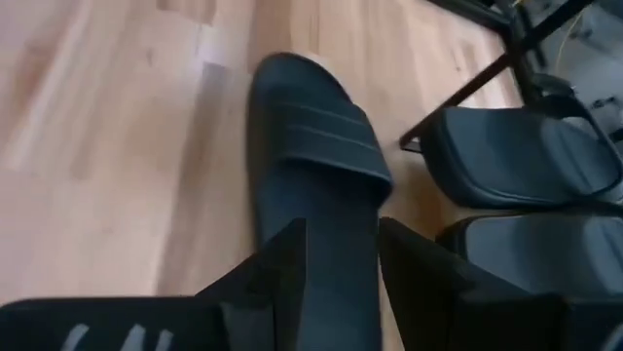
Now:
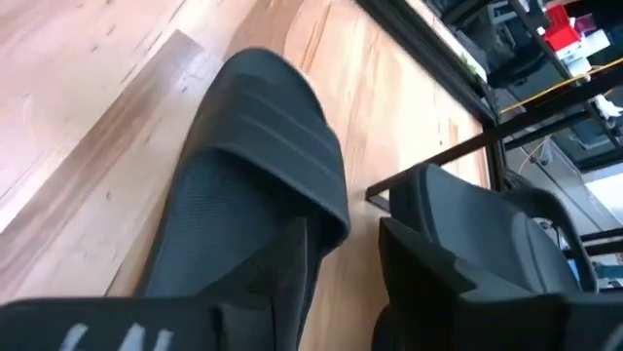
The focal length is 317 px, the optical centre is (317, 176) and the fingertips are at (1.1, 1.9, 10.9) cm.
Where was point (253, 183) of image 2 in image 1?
[311, 171]
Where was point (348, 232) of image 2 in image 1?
[392, 185]
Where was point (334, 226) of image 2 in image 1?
[380, 185]
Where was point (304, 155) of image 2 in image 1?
[343, 140]
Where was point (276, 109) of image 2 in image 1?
[311, 108]
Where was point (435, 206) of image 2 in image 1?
[460, 146]
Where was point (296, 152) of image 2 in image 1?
[337, 140]
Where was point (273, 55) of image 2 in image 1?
[289, 54]
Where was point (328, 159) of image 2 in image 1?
[362, 134]
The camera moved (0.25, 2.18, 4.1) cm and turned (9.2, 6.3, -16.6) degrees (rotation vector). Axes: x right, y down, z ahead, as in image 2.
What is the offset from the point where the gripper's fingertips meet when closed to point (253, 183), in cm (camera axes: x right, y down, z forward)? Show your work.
Match in image 1: (311, 171)
Lens distortion: small
With the camera's turn undone = (311, 171) rotated by (-9.2, -6.3, 16.6) degrees = (270, 215)
Disparity in y = 215 − 183 = 32 px
Pixels from centre = 215 − 176 = 39 px
Depth = (focal length × move down − pixels from centre × move ahead) / disparity = (317 × 2.18 − 39 × 4.1) / 32 = (691.06 − 159.9) / 32 = 531.16 / 32 = 16.6 cm
Right of the camera = (x − centre x) × depth / focal length = (253 − 317) × 16.6 / 317 = -3.4 cm
Down from the camera = (y − centre y) × depth / focal length = (183 − 176) × 16.6 / 317 = 0.4 cm
From the fingertips = (right, down, depth) − fingertips = (-3.4, 0.4, 16.6) − (1.1, 1.9, 10.9) = (-4.5, -1.5, 5.7) cm
Between the fingers? no
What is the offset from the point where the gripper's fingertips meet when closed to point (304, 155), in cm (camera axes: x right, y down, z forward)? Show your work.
Match in image 1: (343, 140)
Lens distortion: small
With the camera's turn undone = (343, 140) rotated by (-9.2, -6.3, 16.6) degrees = (310, 194)
Disparity in y = 194 − 155 = 39 px
Pixels from centre = 194 − 176 = 18 px
Depth = (focal length × move down − pixels from centre × move ahead) / disparity = (317 × 2.18 − 18 × 4.1) / 39 = (691.06 − 73.8) / 39 = 617.26 / 39 = 15.8 cm
Right of the camera = (x − centre x) × depth / focal length = (304 − 317) × 15.8 / 317 = -0.6 cm
Down from the camera = (y − centre y) × depth / focal length = (155 − 176) × 15.8 / 317 = -1.0 cm
From the fingertips = (right, down, depth) − fingertips = (-0.6, -1.0, 15.8) − (1.1, 1.9, 10.9) = (-1.7, -2.9, 4.9) cm
Between the fingers? no
